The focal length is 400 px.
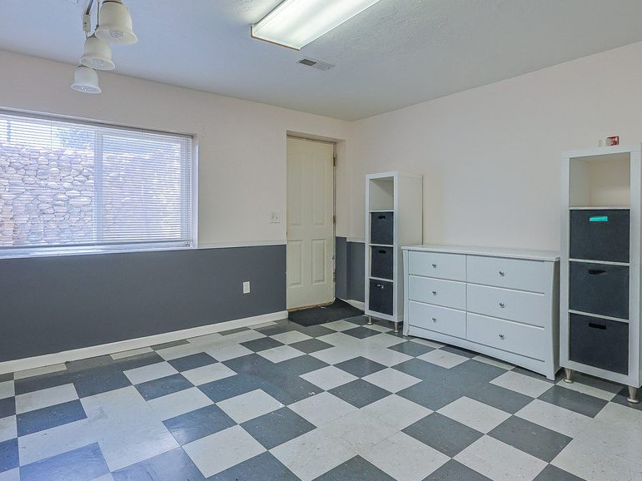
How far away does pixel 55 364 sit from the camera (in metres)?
3.24

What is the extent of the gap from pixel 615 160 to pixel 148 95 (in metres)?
3.87

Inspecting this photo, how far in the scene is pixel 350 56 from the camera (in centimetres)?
302

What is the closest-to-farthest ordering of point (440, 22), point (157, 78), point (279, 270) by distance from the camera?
point (440, 22), point (157, 78), point (279, 270)

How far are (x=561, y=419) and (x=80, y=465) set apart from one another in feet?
8.36

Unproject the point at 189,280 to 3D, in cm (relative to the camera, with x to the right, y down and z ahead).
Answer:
(-128, 39, 396)

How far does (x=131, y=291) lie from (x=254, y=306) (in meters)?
1.27

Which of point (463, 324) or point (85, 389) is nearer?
point (85, 389)

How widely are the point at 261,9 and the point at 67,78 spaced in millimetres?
1922

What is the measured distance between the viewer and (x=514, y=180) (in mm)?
3522

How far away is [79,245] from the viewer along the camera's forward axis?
3.43 metres

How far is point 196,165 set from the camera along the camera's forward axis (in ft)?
13.1

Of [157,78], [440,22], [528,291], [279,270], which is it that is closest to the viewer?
[440,22]

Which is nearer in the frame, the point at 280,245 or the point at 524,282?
the point at 524,282

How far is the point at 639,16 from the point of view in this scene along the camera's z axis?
7.79 ft

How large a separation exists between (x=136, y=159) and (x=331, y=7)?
235 cm

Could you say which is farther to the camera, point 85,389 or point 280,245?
point 280,245

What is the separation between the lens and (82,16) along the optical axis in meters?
2.46

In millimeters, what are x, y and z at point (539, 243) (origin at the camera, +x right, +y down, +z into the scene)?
(1841, 22, 3367)

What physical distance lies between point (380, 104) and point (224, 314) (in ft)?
9.23

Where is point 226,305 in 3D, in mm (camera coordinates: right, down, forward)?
(-978, 675, 4217)

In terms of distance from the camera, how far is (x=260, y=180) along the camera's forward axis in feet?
14.5

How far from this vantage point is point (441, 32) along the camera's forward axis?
260cm
